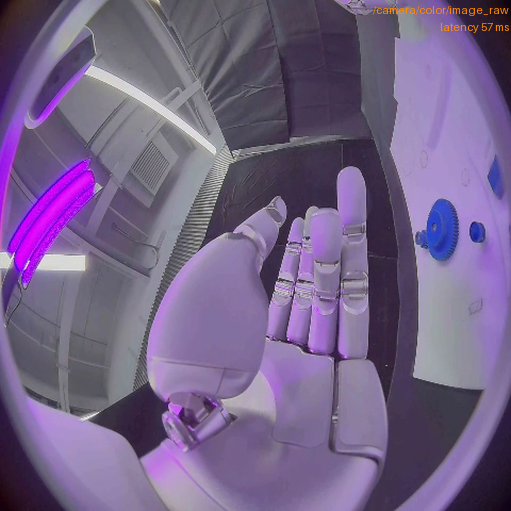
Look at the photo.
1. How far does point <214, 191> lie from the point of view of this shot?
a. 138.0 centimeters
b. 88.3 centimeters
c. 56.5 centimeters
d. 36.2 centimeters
a
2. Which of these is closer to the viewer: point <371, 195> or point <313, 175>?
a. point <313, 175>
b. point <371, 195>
b
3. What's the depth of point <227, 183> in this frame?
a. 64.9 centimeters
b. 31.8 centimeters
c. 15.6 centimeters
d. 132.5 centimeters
d
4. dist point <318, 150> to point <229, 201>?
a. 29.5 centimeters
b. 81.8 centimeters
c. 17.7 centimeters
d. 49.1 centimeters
b
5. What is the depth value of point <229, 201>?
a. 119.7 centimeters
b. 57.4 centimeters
a
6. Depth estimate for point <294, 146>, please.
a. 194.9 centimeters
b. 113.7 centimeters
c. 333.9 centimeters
b
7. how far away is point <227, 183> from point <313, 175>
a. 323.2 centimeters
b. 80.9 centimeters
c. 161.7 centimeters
b
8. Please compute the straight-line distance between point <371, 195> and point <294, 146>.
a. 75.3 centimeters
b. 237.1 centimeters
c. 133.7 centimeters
a
